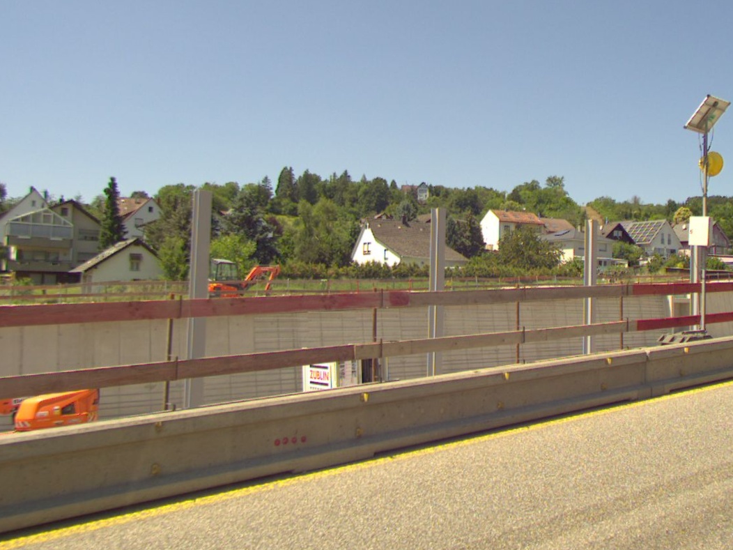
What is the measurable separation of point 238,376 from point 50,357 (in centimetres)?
805

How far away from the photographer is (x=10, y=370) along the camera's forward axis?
96.2 feet

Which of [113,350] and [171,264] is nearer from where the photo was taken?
[113,350]

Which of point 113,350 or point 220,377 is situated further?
point 220,377

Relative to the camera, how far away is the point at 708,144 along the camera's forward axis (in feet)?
30.7

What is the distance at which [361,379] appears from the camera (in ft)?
92.5

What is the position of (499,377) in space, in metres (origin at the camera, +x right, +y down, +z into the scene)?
(8.31, 6.09, 42.47)

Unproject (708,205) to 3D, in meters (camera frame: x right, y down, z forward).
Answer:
(4.88, -0.94, 9.38)

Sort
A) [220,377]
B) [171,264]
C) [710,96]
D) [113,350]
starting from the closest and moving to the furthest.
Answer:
[710,96], [113,350], [220,377], [171,264]

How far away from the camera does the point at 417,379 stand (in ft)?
130

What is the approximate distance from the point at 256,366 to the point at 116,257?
3112 cm

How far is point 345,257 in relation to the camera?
78.5 m

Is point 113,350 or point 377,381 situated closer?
point 377,381

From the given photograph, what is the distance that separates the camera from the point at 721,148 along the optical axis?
944 centimetres

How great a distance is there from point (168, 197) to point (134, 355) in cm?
5362

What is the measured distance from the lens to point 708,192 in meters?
9.33

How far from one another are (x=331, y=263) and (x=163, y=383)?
32.3 meters

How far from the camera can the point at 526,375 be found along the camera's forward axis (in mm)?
37651

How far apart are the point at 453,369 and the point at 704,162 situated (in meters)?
32.6

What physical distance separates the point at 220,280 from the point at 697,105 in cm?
2738

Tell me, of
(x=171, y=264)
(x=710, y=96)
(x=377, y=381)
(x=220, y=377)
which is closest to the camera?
(x=710, y=96)

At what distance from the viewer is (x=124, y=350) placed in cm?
3171

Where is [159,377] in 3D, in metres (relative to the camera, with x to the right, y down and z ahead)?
(-9.10, 4.35, 32.18)
